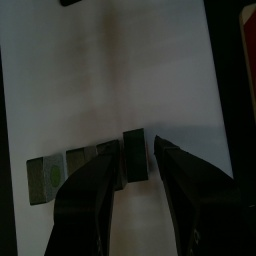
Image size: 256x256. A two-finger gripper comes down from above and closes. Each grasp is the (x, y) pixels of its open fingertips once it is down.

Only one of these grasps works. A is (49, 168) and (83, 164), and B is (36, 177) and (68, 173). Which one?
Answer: B

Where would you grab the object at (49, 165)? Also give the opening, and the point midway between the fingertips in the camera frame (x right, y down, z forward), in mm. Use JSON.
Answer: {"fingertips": [[51, 207], [57, 144]], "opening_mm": 56, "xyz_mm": [-88, 42, 184]}

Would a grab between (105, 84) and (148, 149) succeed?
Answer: No

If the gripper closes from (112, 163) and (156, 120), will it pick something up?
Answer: No

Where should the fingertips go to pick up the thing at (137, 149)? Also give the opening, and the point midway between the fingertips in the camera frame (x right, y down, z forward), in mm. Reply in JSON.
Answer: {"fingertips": [[120, 130], [157, 177]], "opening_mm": 55, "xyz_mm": [11, 20, 169]}

